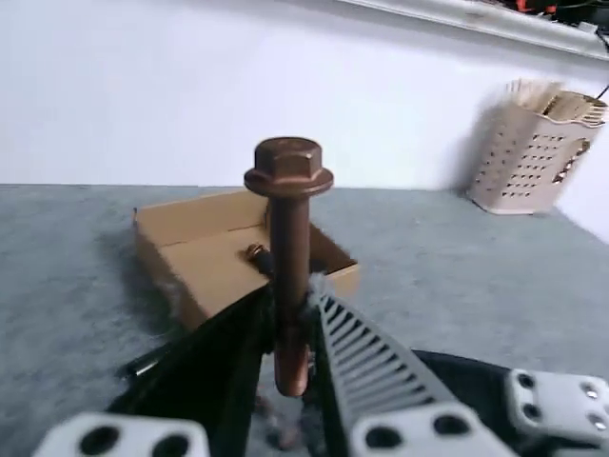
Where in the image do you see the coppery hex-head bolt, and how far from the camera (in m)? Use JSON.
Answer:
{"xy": [287, 238], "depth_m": 0.105}

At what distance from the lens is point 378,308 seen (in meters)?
0.421

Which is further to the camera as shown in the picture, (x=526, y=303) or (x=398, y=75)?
(x=398, y=75)

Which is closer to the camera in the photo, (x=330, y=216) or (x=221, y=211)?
(x=221, y=211)

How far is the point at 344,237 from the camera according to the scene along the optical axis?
1.705 ft

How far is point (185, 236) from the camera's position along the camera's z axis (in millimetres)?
433

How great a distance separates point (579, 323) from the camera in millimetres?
467

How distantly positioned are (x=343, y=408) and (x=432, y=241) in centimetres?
49.9

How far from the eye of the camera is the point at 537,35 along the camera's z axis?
22.43 inches

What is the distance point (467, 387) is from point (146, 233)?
11.38 inches

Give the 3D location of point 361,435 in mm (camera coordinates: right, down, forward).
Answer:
(9, 35, 72)

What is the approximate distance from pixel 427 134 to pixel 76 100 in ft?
1.488

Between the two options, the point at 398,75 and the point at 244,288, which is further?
the point at 398,75

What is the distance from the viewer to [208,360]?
0.095 metres

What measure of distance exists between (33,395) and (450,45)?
22.57 inches

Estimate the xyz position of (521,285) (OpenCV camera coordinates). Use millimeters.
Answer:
(256, 66, 508)

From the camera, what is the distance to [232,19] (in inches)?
17.69

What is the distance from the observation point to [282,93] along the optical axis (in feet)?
1.692
